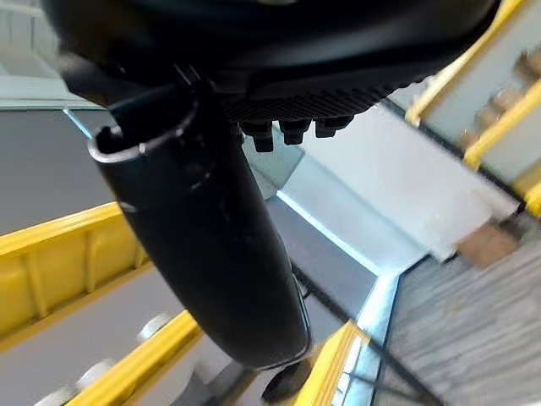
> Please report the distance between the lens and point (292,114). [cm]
I'd say 7.0 cm.
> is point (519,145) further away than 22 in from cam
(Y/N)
Y
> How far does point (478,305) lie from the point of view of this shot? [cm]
Somewhere near 135.1 cm.
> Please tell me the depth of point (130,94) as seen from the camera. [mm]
Close to 49 mm.
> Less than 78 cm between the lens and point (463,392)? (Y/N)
N
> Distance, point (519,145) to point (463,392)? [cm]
Roughly 120.7 cm in a straight line.
